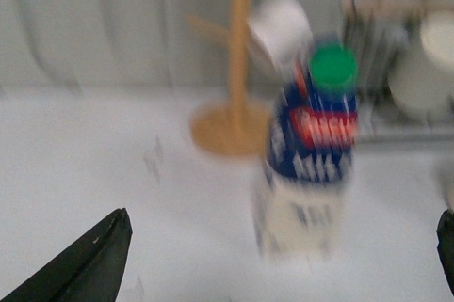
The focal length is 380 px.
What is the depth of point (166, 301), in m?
0.328
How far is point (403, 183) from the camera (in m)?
0.456
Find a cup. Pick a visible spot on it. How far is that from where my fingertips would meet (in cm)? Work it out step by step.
Where the fingertips would meet: pixel (275, 212), depth ≈ 10.2 cm
Cup: pixel (279, 40), depth ≈ 44.1 cm
Forward = object depth − fingertip depth = 44.1 − 10.2 = 33.9 cm
Right of the fingertips ≈ 3.4 cm
Down from the fingertips ≈ -13.0 cm
Distance = √(forward² + right² + down²) = √(33.9² + 3.4² + (-13.0)²) = 36.5 cm
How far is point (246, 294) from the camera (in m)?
0.335
